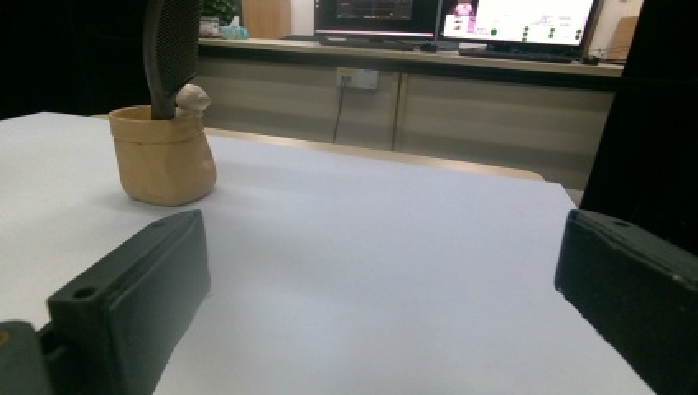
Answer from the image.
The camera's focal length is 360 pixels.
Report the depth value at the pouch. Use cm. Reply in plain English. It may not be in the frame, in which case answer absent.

From where the picture was taken, the pouch is about 30.1 centimetres away.

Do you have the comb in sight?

Yes

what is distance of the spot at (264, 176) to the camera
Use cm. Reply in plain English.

From where the picture was taken, the spot at (264, 176) is about 39.5 centimetres away.

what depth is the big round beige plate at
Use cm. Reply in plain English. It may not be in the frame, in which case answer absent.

absent

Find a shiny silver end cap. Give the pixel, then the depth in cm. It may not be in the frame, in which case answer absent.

absent

